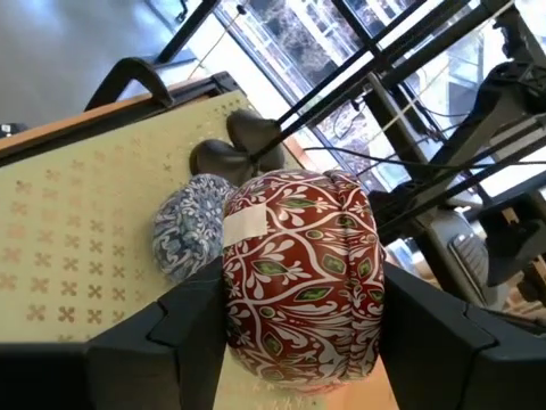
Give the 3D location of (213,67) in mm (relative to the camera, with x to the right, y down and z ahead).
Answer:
(-422, -964, 2585)

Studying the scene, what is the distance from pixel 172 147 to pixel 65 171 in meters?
0.085

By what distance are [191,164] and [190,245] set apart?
4.05 inches

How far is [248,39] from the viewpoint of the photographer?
3.263m

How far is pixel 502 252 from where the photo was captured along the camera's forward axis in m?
0.364

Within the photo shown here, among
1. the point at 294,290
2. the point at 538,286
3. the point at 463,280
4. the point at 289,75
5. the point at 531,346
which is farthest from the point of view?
the point at 289,75

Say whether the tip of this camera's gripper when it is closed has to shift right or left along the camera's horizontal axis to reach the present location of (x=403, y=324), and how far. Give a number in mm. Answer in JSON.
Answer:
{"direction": "right", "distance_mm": 21}

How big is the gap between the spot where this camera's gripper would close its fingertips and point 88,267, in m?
0.108

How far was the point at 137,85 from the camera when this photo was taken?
48.3 centimetres

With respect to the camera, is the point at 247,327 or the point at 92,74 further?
the point at 92,74

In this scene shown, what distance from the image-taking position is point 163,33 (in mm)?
2405

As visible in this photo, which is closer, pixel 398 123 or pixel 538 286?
pixel 538 286

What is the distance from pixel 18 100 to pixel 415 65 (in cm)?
139.2

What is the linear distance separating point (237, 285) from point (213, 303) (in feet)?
0.041

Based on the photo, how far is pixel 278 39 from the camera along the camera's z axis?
10.639 feet

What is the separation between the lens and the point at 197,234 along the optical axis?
0.172m

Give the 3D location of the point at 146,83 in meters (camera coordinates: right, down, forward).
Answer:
(-0.162, -0.155, 0.466)

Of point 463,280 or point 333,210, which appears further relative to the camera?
point 463,280

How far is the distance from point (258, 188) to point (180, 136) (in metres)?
0.189

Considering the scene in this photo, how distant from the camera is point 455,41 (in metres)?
1.063

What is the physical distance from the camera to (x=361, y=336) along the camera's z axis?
3.40 inches

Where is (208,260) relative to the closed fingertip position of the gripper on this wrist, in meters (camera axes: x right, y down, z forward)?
(-0.038, 0.006, 0.063)

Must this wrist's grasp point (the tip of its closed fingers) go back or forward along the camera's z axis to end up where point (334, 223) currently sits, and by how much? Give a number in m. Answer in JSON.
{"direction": "back", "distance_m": 0.021}

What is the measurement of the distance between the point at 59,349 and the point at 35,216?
15.1 cm

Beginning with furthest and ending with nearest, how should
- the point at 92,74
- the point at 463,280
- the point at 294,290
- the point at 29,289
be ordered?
1. the point at 92,74
2. the point at 463,280
3. the point at 29,289
4. the point at 294,290

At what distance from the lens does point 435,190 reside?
0.604 metres

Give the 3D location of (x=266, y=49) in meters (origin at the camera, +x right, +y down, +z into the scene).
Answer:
(-0.059, -1.386, 3.293)
